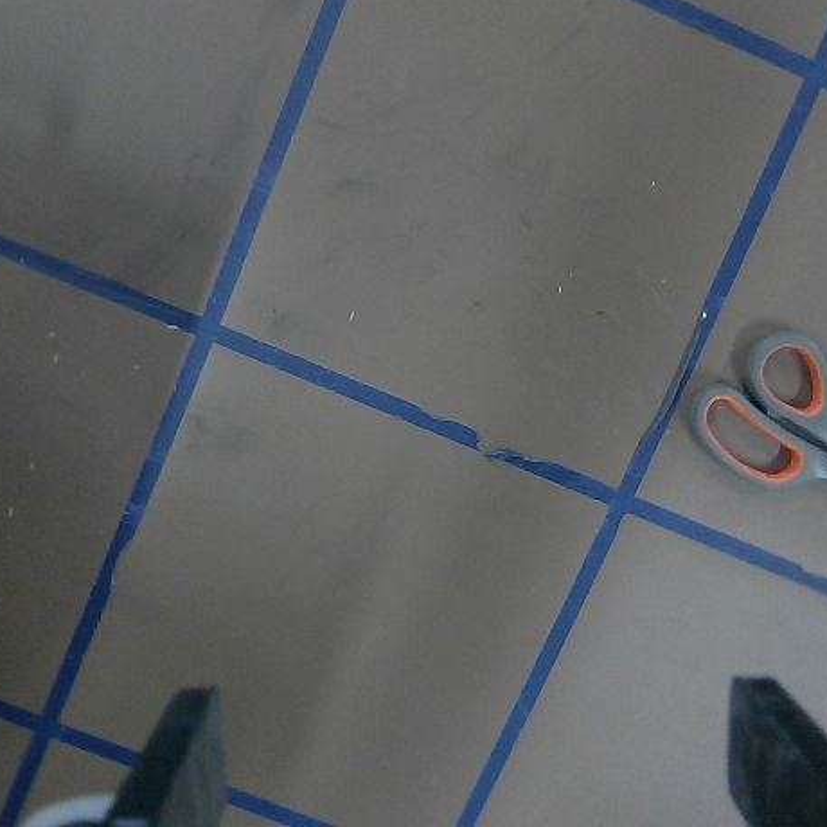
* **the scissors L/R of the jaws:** right
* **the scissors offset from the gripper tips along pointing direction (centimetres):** 29
